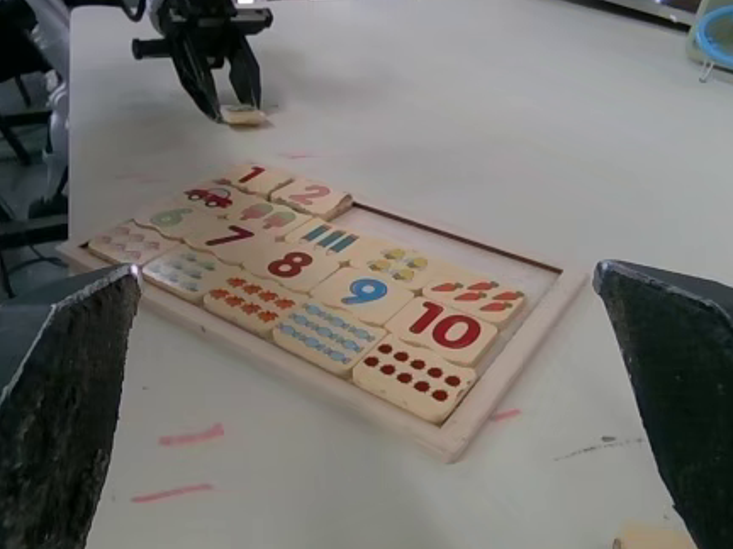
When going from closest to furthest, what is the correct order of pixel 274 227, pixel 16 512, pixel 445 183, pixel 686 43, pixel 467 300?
1. pixel 16 512
2. pixel 467 300
3. pixel 274 227
4. pixel 445 183
5. pixel 686 43

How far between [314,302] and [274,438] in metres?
0.07

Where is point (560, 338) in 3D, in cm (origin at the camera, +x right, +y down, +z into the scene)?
(7.1, 2.3, 25.4)

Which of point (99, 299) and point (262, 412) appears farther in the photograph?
point (262, 412)

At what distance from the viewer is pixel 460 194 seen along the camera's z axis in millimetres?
356

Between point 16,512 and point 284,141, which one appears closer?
point 16,512

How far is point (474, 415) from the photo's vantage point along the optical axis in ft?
0.71

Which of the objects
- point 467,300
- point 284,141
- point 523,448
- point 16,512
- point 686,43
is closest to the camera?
point 16,512

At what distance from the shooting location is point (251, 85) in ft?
1.50

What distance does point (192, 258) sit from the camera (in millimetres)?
284

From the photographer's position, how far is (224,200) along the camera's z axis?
0.33 meters

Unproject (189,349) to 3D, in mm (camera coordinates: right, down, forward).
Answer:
(-65, 28, 240)

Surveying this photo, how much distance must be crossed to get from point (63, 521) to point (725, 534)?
73 mm

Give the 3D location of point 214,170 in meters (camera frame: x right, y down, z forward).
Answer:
(-0.089, -0.060, 0.379)

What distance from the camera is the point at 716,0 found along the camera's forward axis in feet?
1.89

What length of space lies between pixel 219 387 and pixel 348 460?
0.05 metres

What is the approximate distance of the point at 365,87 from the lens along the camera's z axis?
1.676ft

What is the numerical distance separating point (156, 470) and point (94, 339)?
0.415 ft

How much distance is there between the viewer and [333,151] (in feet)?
1.32

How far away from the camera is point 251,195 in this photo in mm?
337

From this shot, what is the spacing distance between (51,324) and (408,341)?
18.1cm

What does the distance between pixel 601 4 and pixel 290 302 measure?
712 mm

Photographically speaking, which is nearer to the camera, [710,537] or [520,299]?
[710,537]
